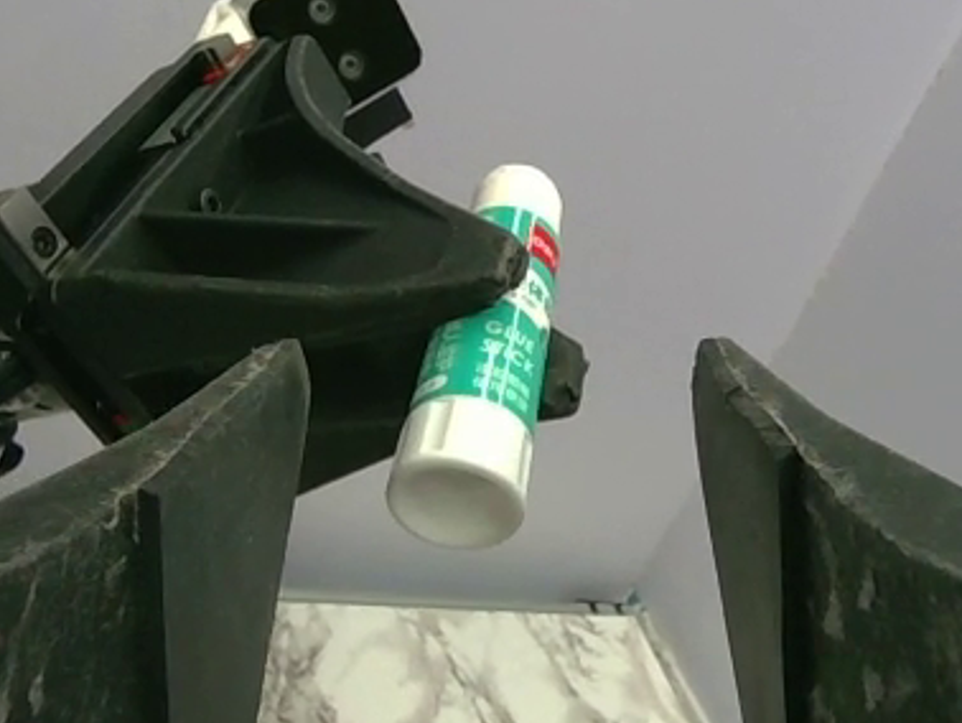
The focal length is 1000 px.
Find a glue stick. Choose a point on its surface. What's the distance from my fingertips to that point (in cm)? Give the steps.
Where the fingertips would meet: pixel (497, 365), depth ~ 14.9 cm
Glue stick: pixel (459, 482), depth ~ 13.5 cm
Forward = object depth - fingertip depth = 13.5 - 14.9 = -1.4 cm
Right of the fingertips ~ -0.5 cm
Down from the fingertips ~ 1.4 cm
Distance = sqrt(forward**2 + right**2 + down**2) = sqrt((-1.4)**2 + (-0.5)**2 + 1.4**2) = 2.0 cm
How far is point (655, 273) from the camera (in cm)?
81.6
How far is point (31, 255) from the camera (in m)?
0.18
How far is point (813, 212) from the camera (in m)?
0.84
